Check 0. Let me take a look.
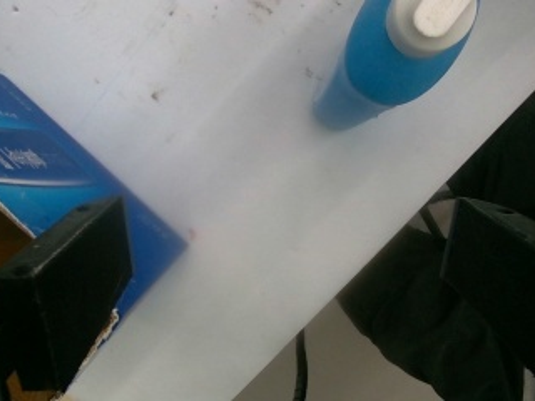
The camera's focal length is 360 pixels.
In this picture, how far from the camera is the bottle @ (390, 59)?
16.7 centimeters

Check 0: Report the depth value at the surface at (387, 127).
33.9 centimeters

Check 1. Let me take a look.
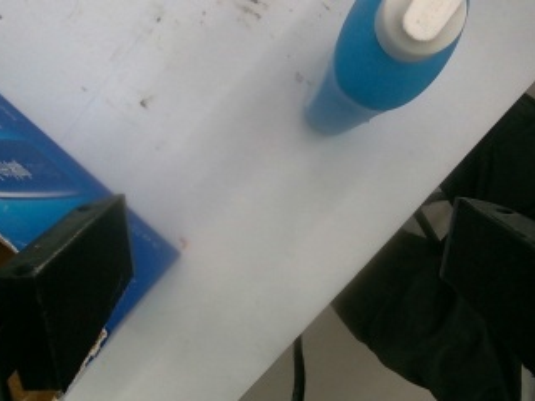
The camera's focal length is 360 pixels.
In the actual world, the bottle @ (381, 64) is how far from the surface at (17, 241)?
20.5 centimeters

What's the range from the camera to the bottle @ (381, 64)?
16.3 centimeters

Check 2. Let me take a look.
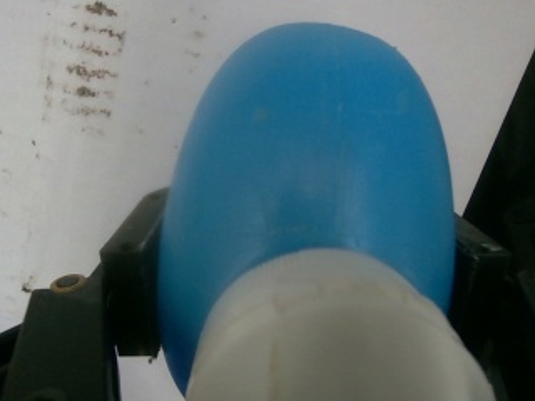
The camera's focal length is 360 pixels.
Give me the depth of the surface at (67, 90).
20.2 centimeters

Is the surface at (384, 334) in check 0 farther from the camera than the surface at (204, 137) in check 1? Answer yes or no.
Yes

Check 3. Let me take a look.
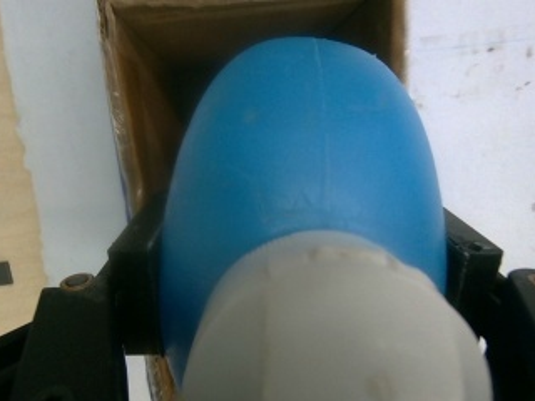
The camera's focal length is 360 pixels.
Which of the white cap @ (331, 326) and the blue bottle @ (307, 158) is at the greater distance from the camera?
The blue bottle

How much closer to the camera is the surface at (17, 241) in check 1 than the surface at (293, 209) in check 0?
16.0 centimeters

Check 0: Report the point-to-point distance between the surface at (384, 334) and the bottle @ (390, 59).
40.9 centimeters

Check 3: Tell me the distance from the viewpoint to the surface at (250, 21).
14.7 centimeters

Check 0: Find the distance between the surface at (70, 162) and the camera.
29.5 centimeters

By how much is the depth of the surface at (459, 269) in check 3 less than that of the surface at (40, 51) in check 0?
25.1 centimeters

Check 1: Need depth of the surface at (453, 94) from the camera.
33.2 centimeters

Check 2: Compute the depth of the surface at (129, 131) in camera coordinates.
20.9 centimeters

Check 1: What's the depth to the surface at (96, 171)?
33.8 centimeters

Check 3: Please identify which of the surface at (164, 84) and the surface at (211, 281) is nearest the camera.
The surface at (211, 281)

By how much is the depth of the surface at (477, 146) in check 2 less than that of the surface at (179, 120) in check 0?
11.9 centimeters

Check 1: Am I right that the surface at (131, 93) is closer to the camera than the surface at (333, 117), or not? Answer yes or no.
No

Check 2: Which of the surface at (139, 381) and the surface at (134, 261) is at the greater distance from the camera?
The surface at (139, 381)

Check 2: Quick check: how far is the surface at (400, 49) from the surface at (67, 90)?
19.0 centimeters

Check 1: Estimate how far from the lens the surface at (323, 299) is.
35.4 centimeters

